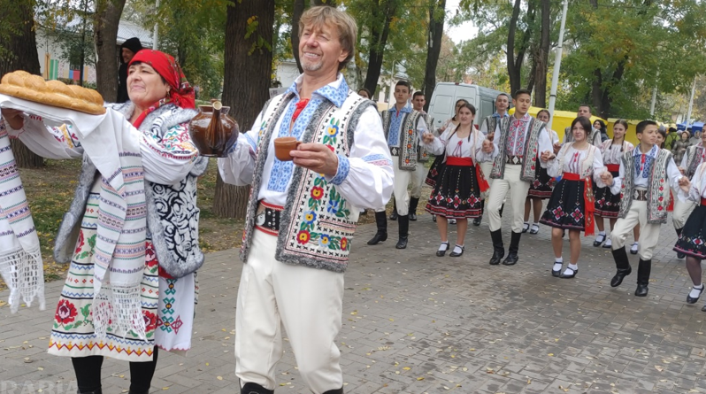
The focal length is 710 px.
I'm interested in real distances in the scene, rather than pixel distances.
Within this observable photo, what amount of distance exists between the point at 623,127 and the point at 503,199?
2280 millimetres

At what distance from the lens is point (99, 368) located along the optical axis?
3.67m

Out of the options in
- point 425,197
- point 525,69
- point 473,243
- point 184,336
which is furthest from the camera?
point 525,69

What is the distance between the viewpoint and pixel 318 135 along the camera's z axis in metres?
3.15

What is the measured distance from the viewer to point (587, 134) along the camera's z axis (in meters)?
8.56

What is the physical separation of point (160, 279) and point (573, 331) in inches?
163

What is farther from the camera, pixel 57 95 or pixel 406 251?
pixel 406 251

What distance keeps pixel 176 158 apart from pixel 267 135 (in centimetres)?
44

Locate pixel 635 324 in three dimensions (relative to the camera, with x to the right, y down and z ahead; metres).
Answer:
(2.75, 1.24, 6.81)

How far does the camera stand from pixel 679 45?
22379 millimetres

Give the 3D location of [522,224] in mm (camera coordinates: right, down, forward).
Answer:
(2192, 355, 9123)

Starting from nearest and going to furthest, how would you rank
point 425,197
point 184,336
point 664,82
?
point 184,336, point 425,197, point 664,82

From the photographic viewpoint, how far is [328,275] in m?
3.14

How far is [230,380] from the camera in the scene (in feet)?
15.0

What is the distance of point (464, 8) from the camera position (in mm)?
10406

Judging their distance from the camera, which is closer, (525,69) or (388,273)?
(388,273)

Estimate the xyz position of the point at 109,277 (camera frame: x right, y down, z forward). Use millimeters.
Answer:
(-1147, 380, 3389)

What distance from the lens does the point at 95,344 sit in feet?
11.4

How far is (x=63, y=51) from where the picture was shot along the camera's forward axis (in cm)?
3455

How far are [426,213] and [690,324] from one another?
702cm

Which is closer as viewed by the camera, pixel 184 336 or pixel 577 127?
pixel 184 336

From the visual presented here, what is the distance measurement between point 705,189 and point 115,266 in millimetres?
6499

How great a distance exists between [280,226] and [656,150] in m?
6.44
